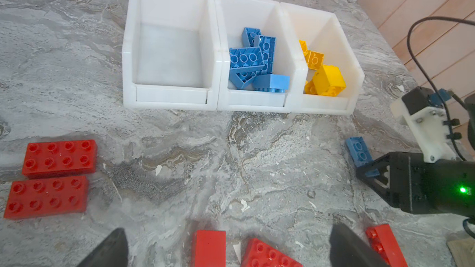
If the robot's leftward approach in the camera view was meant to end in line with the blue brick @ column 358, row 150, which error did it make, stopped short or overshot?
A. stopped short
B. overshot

B

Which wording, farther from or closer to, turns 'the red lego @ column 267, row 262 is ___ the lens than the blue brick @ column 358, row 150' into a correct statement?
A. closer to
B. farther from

A

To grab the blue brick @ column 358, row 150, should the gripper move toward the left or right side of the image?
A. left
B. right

B

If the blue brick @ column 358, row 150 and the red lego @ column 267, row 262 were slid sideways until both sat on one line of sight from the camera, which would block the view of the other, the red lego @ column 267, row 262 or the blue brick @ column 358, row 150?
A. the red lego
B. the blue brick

A

